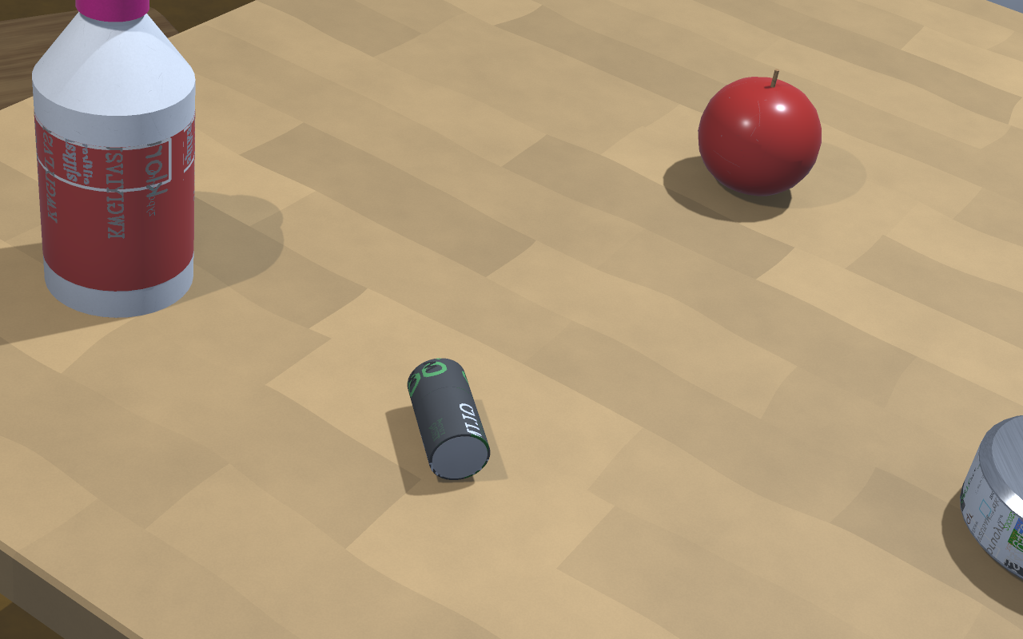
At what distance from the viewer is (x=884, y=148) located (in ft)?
3.00

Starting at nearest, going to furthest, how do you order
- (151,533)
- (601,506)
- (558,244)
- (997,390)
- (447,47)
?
(151,533) < (601,506) < (997,390) < (558,244) < (447,47)

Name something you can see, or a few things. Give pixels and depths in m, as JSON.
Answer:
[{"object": "battery", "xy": [447, 419], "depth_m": 0.624}]

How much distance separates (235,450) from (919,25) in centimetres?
65.3

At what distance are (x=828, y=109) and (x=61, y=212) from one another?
49.6cm

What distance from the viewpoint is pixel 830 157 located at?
2.946 ft

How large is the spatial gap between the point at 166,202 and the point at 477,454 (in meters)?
0.18

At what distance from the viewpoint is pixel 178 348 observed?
677 mm

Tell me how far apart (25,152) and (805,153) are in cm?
41.3

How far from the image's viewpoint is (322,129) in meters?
0.84

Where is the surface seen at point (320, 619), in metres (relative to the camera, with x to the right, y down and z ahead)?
(-0.071, 0.112, 0.563)

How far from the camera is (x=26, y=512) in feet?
1.92

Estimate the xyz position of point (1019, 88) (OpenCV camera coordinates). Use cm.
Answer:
(33.9, -15.4, 100.9)

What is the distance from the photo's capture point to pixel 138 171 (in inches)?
25.41

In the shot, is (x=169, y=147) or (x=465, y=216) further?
(x=465, y=216)

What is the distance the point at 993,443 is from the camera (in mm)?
644

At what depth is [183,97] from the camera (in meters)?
0.64

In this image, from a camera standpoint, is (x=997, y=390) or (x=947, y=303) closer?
(x=997, y=390)
